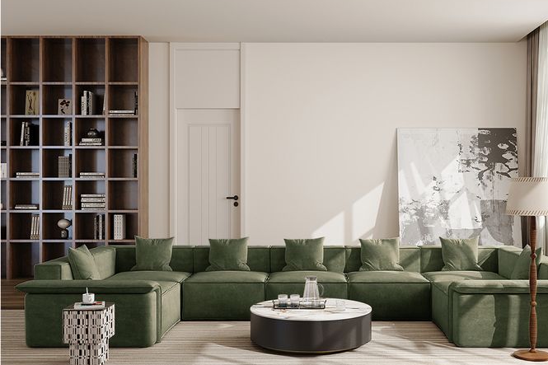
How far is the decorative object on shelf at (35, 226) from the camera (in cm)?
887.5
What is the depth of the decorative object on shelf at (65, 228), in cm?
886.7
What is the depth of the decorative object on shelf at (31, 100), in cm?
882.8
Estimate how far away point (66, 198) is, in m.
8.87
